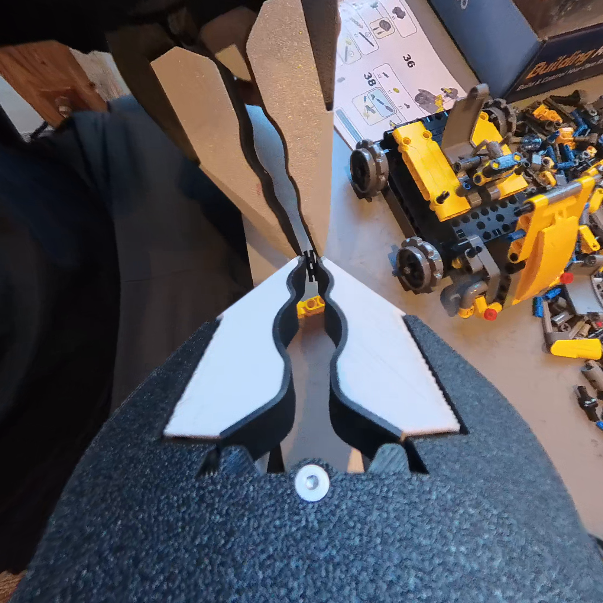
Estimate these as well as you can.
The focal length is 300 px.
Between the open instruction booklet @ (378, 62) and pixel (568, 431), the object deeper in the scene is the open instruction booklet @ (378, 62).
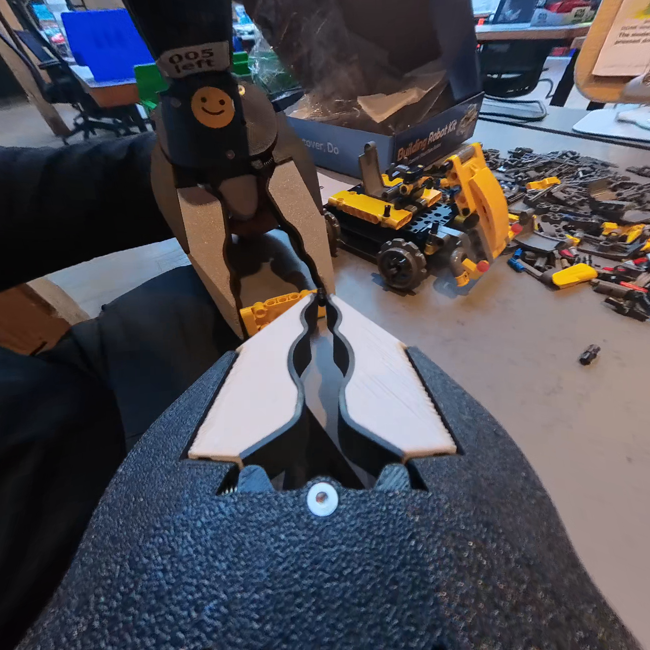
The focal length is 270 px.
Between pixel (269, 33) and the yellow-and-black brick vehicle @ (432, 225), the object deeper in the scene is pixel (269, 33).
